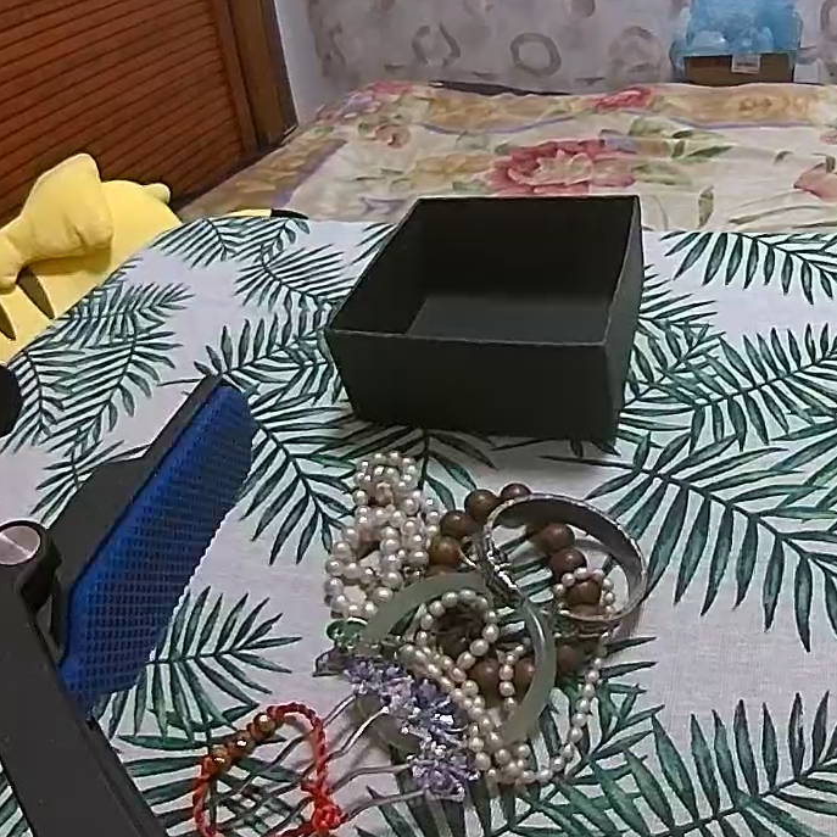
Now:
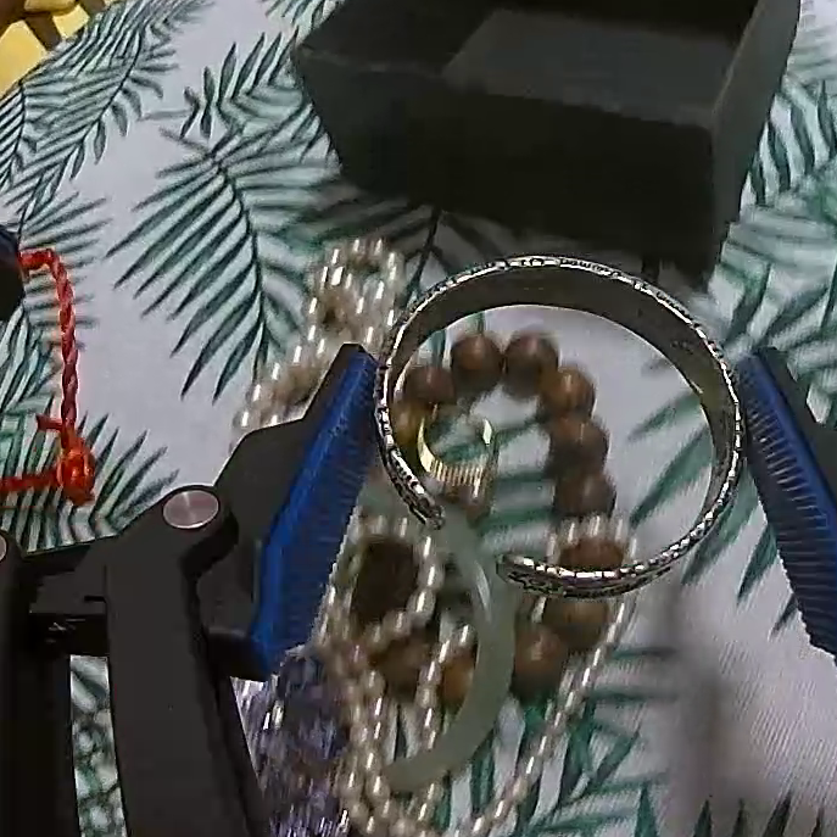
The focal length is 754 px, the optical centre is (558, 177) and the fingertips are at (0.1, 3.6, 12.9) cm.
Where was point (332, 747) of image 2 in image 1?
[455, 727]
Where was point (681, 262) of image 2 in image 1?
[594, 439]
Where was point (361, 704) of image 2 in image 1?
[467, 701]
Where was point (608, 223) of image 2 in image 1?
[542, 424]
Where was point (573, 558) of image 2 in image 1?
[572, 602]
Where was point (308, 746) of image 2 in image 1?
[439, 729]
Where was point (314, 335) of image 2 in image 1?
[365, 514]
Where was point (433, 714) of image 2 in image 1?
[512, 699]
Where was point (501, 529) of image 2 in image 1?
[524, 596]
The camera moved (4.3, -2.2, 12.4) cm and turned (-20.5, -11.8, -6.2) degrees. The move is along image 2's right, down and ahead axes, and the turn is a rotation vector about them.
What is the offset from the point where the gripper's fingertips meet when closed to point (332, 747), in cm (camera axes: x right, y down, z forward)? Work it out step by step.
In image 1: (455, 727)
Lens distortion: large, but it has little effect on this depth
Corrected for the turn = (455, 727) rotated by (20.5, 11.8, 6.2) degrees = (580, 380)
Parallax in y = 380 - 747 = -367 px
Pixels from centre = 380 - 177 = 203 px
Depth = (focal length * move down - pixels from centre * move ahead) / parallax = (754 * (-2.2) - 203 * 12.4) / (-367) = (-1658.8 - 2517.2) / (-367) = -4176 / (-367) = 11.4 cm
Right of the camera: about -4.5 cm
Down from the camera: about 11.5 cm
Offset = (right, down, depth) - fingertips = (-4.5, 11.5, 11.4) - (0.1, 3.6, 12.9) = (-4.6, 7.9, -1.5) cm
Between the fingers? no
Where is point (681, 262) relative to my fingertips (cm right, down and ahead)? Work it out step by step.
In image 1: (594, 439)
Lens distortion: too large to triangulate
Depth by eye: about 19.9 cm
Right of the camera = (x - centre x) * depth / focal length = (681 - 558) * 19.9 / 754 = 3.2 cm
Down from the camera = (y - centre y) * depth / focal length = (262 - 177) * 19.9 / 754 = 2.2 cm
Offset = (right, down, depth) - fingertips = (3.2, 2.2, 19.9) - (0.1, 3.6, 12.9) = (3.1, -1.4, 7.0) cm
Between the fingers? no
